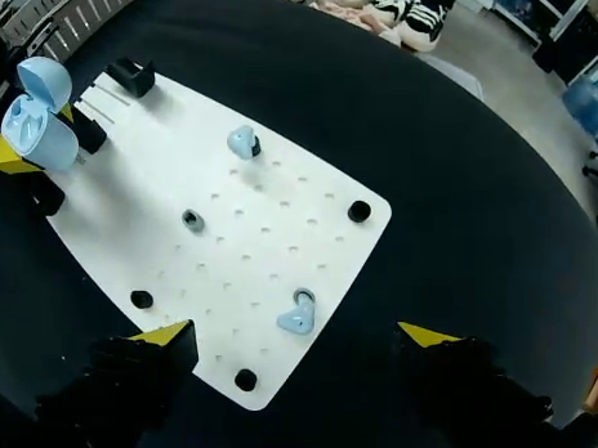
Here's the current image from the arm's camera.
Depth of the blue earbud @ (295, 316) from the viewer? I need it in inches. Use a full sentence.
=> The distance from the camera to the blue earbud @ (295, 316) is 4.9 inches.
Check whether the distance from the camera to the spot at (395, 171) exceeds 11 inches. Write 1 for yes and 0 for no.
=> 0
How far does the camera sit from the spot at (230, 406)? I need it in inches. Use a full sentence.
=> The spot at (230, 406) is at a depth of 5.7 inches.
What is the distance between the camera and the spot at (94, 144)? I need it in inches. Use a full sentence.
=> The distance between the lens and the spot at (94, 144) is 6.3 inches.
Along the viewing direction, how far away is the spot at (249, 424)? I need it in inches. Use a full sentence.
=> Looking through the camera, the spot at (249, 424) is about 5.6 inches away.
Say the depth of the spot at (418, 433). I need it in inches. Use a full sentence.
=> From where the picture was taken, the spot at (418, 433) is about 5.5 inches away.
Camera-to-spot at (333, 267) range? I need it in inches. Use a full sentence.
=> The spot at (333, 267) is at a depth of 6.3 inches.
So how far away from us is the spot at (294, 339) in this picture? I need it in inches. Use a full sentence.
=> The distance from the camera to the spot at (294, 339) is 5.8 inches.
